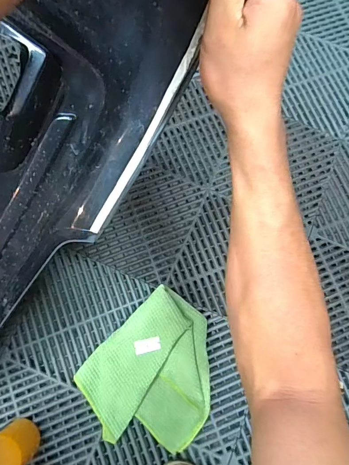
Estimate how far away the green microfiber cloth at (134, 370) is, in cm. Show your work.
Edge pixels: (168, 287), (169, 452)
Real size ≈ 26.3 cm
Size in the image = √((169 - 168)² + (452 - 287)²) = 165 px
Focal length ≈ 340 px
Distance from the camera = focal length × real size / size in the image = 340 × 26.3 / 165 = 54.2 cm
